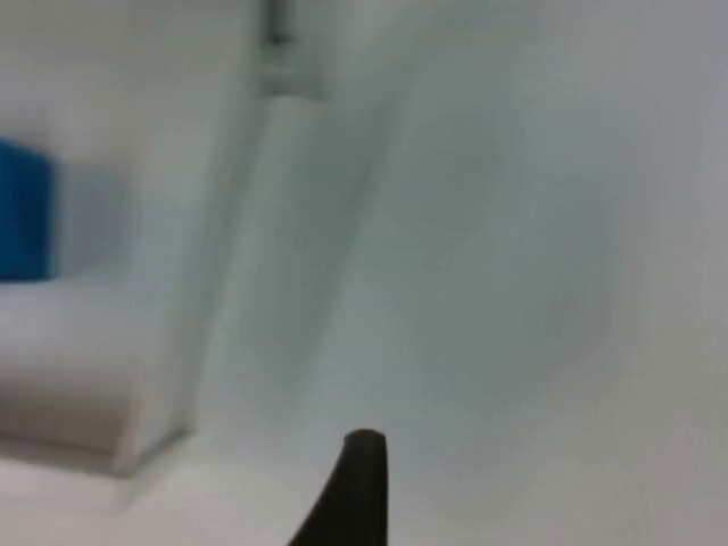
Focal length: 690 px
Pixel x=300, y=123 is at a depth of 30.8 cm.
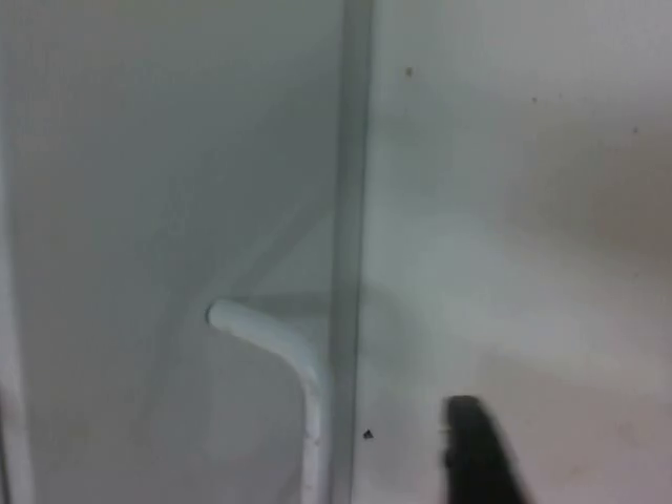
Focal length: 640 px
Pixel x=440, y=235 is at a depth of 15.3 cm.
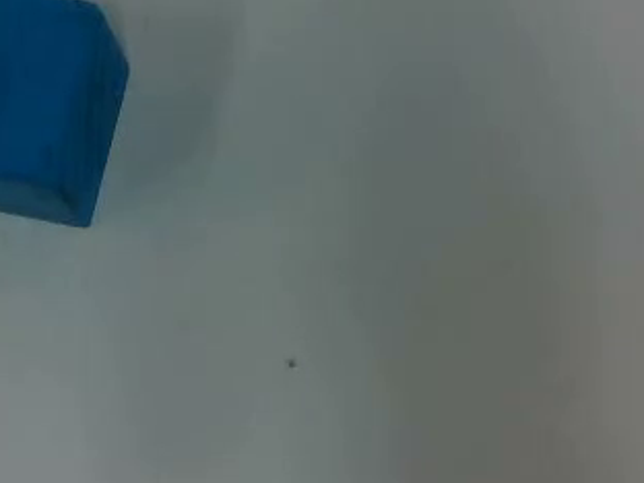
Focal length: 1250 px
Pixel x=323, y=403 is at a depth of 33.9 cm.
